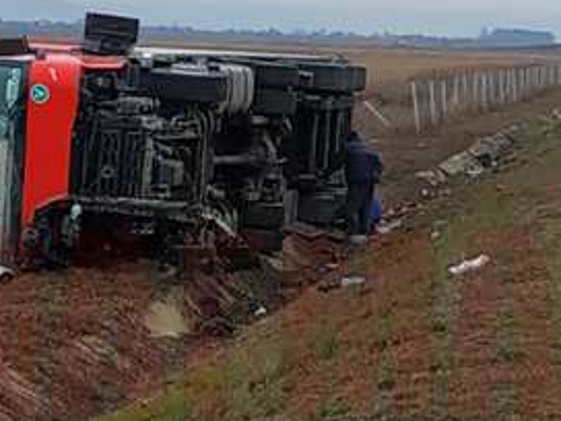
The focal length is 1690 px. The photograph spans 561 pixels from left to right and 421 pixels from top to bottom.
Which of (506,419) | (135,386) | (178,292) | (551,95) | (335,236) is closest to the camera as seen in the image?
(506,419)

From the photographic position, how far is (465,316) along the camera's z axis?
469 inches

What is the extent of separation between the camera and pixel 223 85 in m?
16.4

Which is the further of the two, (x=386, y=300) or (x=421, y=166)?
(x=421, y=166)

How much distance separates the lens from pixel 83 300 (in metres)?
14.9

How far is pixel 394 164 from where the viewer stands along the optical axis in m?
30.5

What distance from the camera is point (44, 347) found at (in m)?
13.3

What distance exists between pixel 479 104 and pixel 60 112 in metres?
33.0

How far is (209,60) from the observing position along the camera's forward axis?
60.6 feet

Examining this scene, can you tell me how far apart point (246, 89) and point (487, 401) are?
9.12 metres

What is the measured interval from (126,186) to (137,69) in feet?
4.29

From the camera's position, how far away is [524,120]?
43.8m

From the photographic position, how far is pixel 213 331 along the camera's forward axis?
1575cm

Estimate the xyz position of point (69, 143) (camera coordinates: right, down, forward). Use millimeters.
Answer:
(-1987, -629, 15797)

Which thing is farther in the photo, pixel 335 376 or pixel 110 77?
pixel 110 77

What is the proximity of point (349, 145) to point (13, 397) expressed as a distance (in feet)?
32.9

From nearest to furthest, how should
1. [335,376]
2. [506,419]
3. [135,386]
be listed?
[506,419] → [335,376] → [135,386]

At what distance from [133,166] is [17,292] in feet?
6.00

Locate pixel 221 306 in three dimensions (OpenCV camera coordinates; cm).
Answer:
(-58, 94, 1653)

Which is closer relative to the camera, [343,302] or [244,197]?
[343,302]

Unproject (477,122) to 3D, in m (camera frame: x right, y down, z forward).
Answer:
(4.95, -2.20, 42.45)

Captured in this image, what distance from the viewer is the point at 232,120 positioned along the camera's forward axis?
18158 millimetres

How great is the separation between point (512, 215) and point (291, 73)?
294cm
